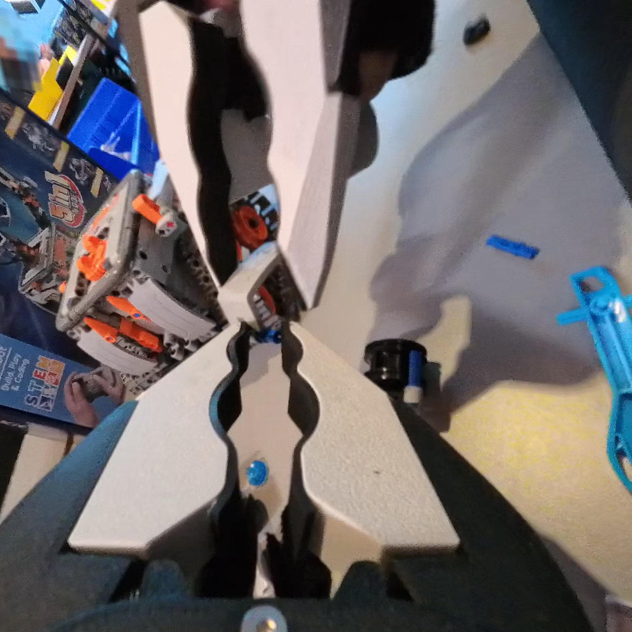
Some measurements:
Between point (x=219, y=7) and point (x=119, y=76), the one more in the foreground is point (x=219, y=7).
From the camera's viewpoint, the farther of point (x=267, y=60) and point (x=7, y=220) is point (x=7, y=220).
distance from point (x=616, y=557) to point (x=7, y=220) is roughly 472 millimetres
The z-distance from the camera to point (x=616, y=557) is 134 millimetres.
